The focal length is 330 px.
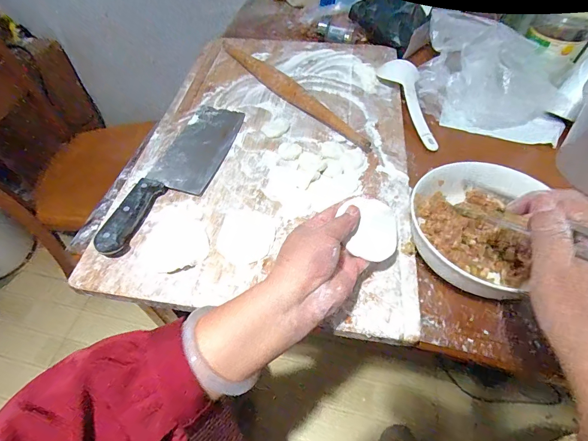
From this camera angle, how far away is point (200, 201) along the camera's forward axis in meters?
0.439

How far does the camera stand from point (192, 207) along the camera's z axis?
1.419 feet

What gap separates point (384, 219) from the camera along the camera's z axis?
0.350 meters

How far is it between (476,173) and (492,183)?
0.022m

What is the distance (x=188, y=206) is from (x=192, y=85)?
1.009 ft

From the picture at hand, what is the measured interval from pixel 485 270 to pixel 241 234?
28.5 centimetres

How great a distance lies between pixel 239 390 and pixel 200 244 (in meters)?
0.184

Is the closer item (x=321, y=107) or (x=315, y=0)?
(x=321, y=107)

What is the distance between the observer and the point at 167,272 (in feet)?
1.209

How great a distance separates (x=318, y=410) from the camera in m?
1.035

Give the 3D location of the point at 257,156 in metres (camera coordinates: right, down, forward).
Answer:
(-0.056, -0.096, 0.492)

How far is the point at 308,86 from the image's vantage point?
1.970 ft

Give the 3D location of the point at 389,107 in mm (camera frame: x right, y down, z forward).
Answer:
(160, -193, 574)

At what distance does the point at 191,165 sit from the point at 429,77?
1.540ft

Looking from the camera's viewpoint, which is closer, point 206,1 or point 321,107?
point 321,107

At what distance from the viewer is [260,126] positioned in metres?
0.541

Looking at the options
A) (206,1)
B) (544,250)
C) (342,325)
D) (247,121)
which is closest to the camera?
(544,250)

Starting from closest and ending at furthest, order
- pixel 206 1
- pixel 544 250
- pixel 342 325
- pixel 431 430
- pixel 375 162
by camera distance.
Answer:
pixel 544 250 → pixel 342 325 → pixel 375 162 → pixel 206 1 → pixel 431 430

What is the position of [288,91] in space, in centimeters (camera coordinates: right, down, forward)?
(-1.1, -21.6, 55.2)

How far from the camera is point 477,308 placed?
377 mm

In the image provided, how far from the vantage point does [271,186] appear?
0.455 metres

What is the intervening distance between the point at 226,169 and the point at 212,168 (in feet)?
0.068

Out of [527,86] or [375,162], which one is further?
[527,86]
